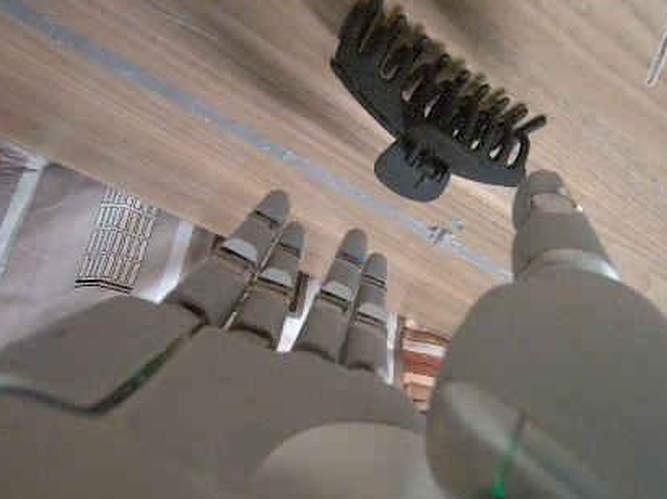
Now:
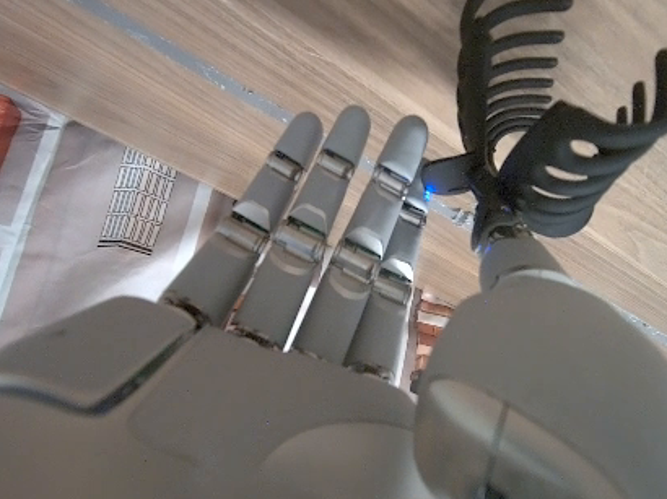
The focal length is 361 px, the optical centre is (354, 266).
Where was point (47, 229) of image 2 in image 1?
[23, 271]
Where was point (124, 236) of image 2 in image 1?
[103, 275]
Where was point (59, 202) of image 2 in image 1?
[35, 243]
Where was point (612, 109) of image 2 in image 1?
[564, 121]
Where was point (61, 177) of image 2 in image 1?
[38, 219]
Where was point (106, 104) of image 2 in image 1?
[89, 143]
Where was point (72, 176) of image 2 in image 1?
[50, 217]
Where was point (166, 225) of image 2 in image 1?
[147, 262]
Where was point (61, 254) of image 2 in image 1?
[35, 296]
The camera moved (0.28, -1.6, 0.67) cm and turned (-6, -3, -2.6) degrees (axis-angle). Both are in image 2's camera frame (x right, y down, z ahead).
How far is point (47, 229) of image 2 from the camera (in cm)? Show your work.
Same point in image 1: (23, 271)
Lens distortion: small
Corrected for the turn = (23, 271) rotated by (6, 3, 2.6) degrees = (55, 220)
Parallax in y = 220 - 229 = -9 px, too small to triangulate
Depth by eye ~ 43.1 cm
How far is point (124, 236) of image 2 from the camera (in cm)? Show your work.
Same point in image 1: (103, 275)
Lens distortion: small
Corrected for the turn = (103, 275) rotated by (6, 3, 2.6) degrees = (130, 227)
Parallax in y = 227 - 236 = -9 px, too small to triangulate
Depth by eye ~ 45.6 cm
